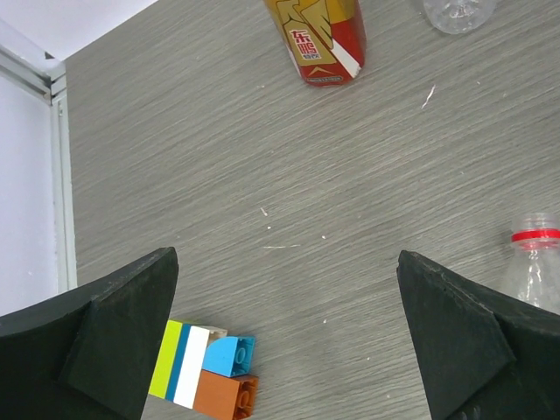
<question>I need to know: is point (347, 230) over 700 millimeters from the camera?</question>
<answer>no</answer>
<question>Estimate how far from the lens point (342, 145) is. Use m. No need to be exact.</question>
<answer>0.36 meters</answer>
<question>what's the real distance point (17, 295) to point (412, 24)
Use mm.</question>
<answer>535 millimeters</answer>
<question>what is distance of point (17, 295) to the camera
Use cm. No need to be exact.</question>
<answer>46 centimeters</answer>
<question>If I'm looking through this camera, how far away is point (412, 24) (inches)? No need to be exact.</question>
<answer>14 inches</answer>
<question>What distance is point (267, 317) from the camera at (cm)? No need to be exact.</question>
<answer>34 centimeters</answer>
